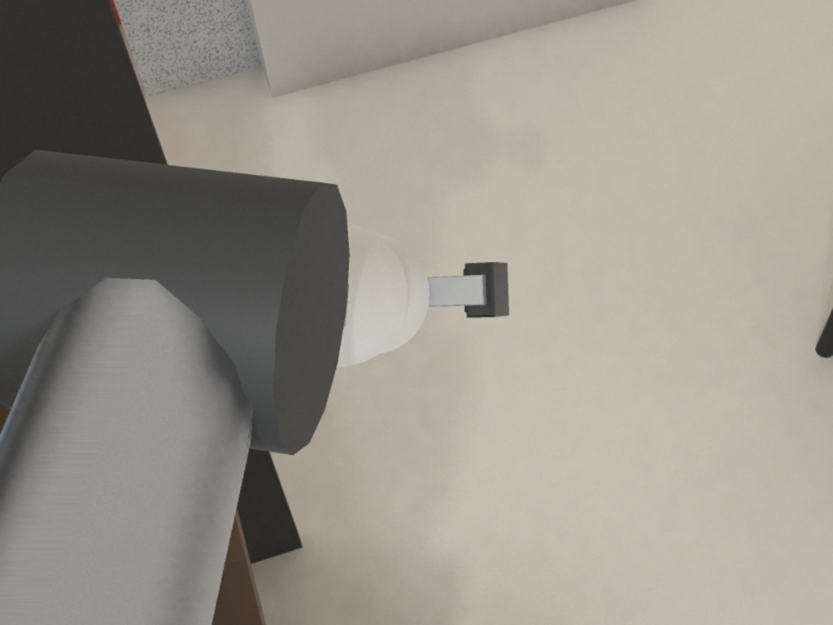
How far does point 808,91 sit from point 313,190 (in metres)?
1.854

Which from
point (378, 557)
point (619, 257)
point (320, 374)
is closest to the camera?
point (320, 374)

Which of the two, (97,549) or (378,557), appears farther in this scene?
(378,557)

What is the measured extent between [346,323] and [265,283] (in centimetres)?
11.6

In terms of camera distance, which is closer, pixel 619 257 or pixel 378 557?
pixel 378 557

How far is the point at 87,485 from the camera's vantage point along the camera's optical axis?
28.2cm

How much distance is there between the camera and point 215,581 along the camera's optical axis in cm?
29.9

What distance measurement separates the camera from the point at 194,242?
0.340 metres

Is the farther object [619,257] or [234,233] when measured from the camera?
[619,257]

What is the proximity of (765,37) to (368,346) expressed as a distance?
182.9cm

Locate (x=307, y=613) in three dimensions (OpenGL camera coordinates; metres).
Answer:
(-0.147, -0.407, -1.532)

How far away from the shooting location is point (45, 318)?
0.344 m

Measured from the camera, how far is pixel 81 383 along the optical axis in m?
0.308

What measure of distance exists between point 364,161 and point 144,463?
5.649 feet

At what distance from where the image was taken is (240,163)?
78.81 inches

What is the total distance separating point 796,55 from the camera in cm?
207.3

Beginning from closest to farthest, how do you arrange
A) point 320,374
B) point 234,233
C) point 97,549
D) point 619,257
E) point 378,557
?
point 97,549, point 234,233, point 320,374, point 378,557, point 619,257

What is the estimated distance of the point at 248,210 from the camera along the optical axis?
13.60 inches

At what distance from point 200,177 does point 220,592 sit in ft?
1.208

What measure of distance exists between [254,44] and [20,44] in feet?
4.362

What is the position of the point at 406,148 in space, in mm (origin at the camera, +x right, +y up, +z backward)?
(-18, 290, -1999)

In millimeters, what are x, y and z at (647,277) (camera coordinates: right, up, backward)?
(371, 55, -1812)

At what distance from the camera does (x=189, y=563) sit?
0.287 metres
